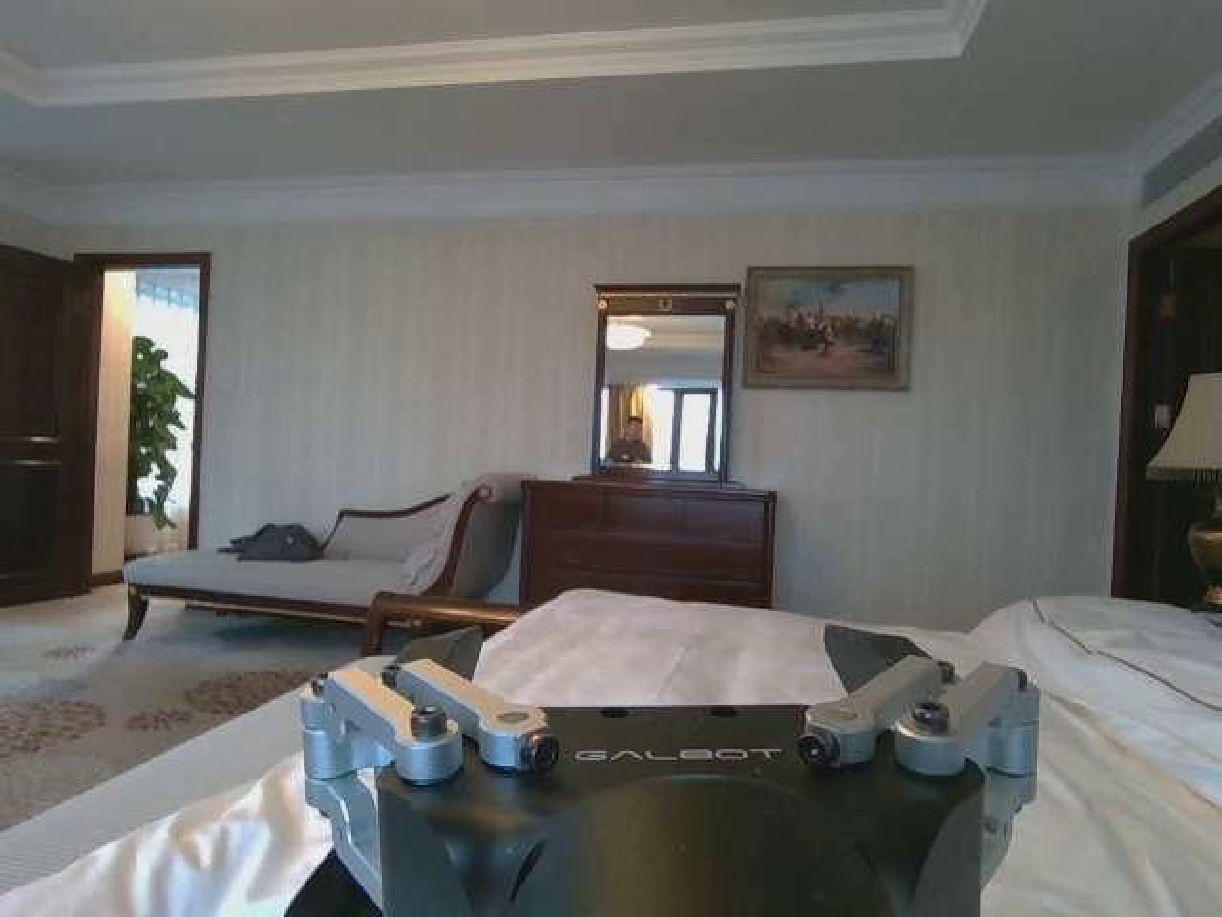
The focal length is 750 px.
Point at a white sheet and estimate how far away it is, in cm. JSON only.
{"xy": [1117, 835], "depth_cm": 72.9}
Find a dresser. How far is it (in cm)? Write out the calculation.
Location: (694, 543)
Edges: (524, 540), (772, 544)
Span in the image = √((772 − 524)² + (544 − 540)²) = 248 px
Physical span ≈ 109.6 cm
Distance = focal length × physical span ÷ span in the image = 750 × 109.6 ÷ 248 = 331.5 cm
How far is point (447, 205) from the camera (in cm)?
393.0
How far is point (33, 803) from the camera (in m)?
1.915
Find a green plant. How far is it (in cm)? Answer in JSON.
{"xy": [159, 390], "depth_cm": 509.6}
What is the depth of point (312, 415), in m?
4.065
